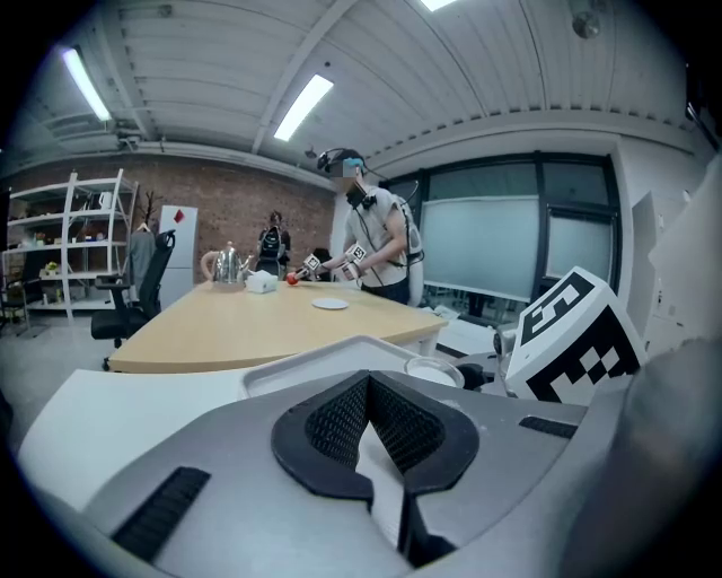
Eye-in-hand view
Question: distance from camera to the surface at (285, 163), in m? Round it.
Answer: It's about 2.77 m away.

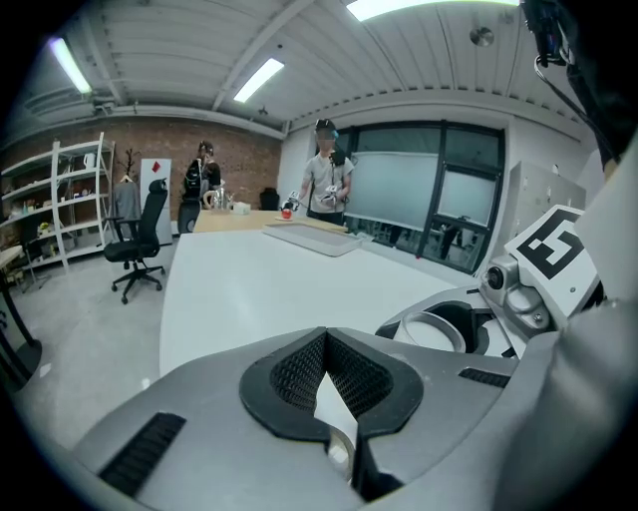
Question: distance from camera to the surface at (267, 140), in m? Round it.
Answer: It's about 3.19 m away.

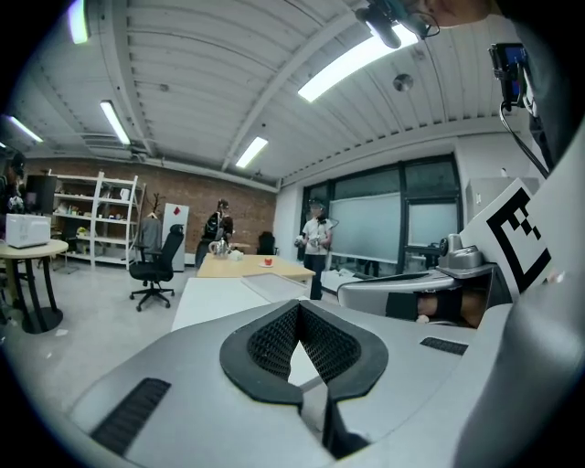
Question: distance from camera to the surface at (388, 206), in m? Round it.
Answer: It's about 2.20 m away.

